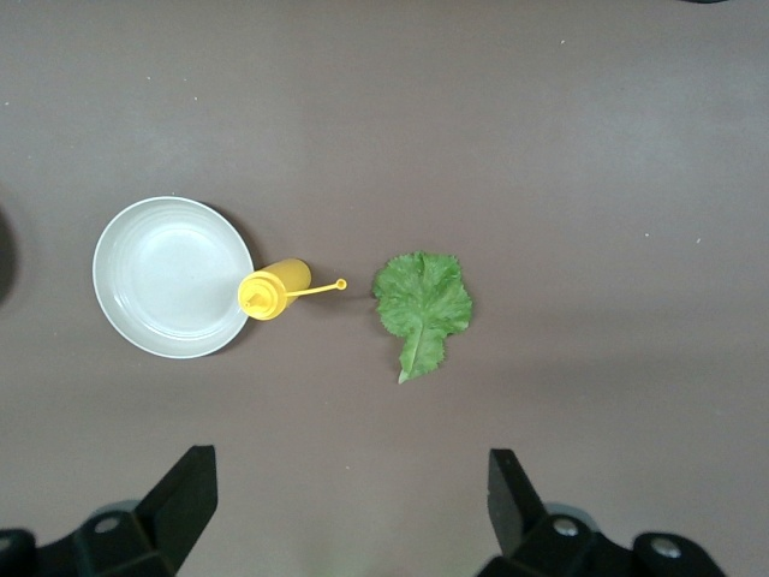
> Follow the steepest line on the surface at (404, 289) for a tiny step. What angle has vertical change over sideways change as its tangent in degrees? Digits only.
7
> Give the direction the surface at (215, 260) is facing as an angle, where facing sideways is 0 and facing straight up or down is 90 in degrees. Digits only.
86
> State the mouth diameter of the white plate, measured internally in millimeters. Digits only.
180
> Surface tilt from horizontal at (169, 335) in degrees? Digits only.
23
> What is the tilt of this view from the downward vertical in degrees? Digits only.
10
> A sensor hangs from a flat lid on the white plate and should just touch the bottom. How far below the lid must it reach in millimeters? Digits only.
20
